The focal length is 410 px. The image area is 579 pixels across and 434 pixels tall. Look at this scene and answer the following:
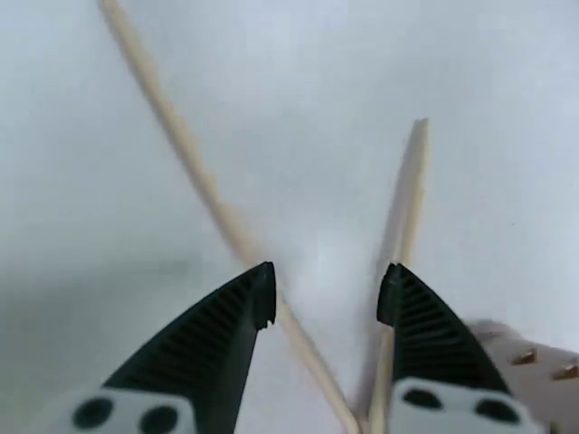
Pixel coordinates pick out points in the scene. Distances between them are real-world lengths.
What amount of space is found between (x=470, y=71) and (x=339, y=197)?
0.086m

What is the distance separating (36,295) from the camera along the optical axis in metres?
0.134

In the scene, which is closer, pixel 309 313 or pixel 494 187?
pixel 309 313

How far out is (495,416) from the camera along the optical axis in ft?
0.239

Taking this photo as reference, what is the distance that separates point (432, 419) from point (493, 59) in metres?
0.172

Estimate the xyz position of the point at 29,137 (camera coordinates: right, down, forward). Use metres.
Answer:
(-0.091, -0.027, 0.138)

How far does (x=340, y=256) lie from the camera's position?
16.0 centimetres

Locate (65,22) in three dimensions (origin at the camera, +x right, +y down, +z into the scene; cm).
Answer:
(-8.2, -7.0, 14.5)

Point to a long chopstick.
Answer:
(185,153)

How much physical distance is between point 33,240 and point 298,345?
9.8 centimetres

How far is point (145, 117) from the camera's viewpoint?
0.486 ft

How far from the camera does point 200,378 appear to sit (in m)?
0.084

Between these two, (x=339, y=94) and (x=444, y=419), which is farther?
(x=339, y=94)

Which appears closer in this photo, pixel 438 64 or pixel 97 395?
pixel 97 395

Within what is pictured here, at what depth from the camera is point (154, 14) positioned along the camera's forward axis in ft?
0.502

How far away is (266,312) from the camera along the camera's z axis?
0.124m

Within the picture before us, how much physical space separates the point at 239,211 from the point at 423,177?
0.260ft

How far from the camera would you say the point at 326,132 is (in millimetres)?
164
